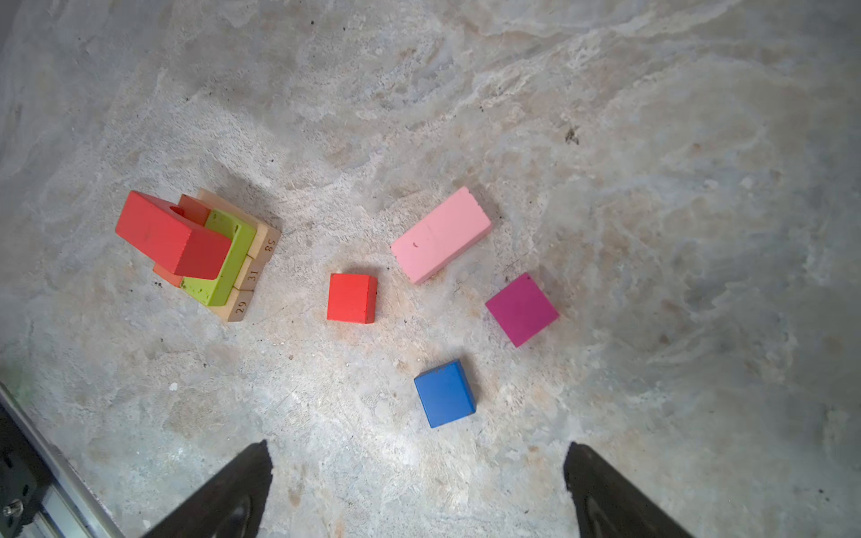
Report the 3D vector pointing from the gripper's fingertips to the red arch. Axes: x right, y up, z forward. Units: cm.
(-15.4, 8.4, 9.1)

